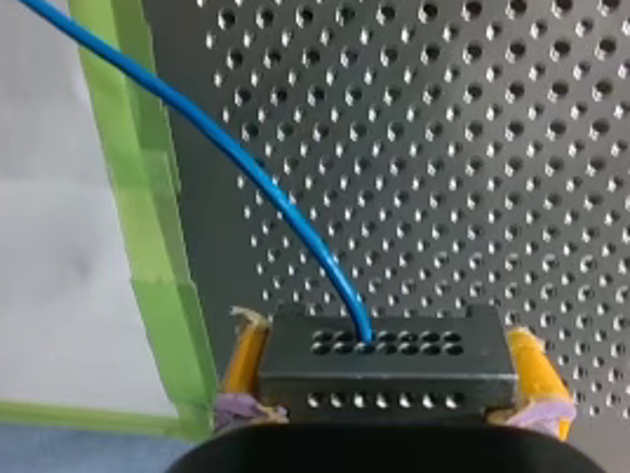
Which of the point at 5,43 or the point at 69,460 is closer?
the point at 5,43

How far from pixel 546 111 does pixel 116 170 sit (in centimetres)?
24.3

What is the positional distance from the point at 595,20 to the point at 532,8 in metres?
0.029

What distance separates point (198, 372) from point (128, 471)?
0.734 ft

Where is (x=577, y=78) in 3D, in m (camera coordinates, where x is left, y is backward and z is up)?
(-0.123, -0.325, 0.074)

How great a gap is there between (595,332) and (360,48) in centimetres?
20.9

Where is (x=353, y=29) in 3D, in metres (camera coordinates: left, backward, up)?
(-0.019, -0.341, 0.099)

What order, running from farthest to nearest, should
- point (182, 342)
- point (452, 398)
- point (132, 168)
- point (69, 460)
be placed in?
1. point (69, 460)
2. point (182, 342)
3. point (132, 168)
4. point (452, 398)

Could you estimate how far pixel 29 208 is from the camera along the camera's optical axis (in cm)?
46.2

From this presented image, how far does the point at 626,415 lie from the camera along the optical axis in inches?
16.67

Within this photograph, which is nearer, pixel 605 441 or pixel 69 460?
pixel 605 441

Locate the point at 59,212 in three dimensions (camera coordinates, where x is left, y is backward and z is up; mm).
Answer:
(156, -455, 14)

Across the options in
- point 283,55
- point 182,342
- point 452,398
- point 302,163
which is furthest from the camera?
point 182,342

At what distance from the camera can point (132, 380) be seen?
1.712 feet

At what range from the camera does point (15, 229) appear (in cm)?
47.5

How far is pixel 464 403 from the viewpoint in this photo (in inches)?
4.56

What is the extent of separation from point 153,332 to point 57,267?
0.075m

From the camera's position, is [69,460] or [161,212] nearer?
[161,212]

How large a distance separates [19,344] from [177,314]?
14.0 centimetres

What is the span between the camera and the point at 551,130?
34.4 centimetres

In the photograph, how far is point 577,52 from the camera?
31.9 cm

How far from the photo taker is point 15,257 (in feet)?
1.600

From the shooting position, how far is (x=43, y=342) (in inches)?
20.65
